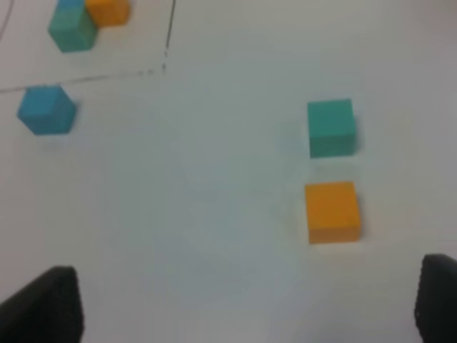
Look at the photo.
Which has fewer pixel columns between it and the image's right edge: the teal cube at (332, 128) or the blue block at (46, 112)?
the teal cube
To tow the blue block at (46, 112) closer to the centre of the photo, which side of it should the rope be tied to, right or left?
right
